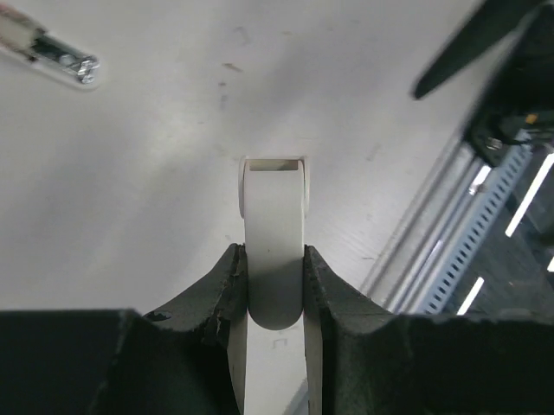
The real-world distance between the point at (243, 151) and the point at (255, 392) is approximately 23.2 cm.
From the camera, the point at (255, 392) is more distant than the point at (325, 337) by 26.7 cm.
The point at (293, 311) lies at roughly 12.6 cm from the camera.
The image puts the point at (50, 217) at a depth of 23.7 cm.
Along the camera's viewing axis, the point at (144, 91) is 24.8 cm out.
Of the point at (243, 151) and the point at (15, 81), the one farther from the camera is the point at (243, 151).
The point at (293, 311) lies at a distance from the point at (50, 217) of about 20.3 cm.
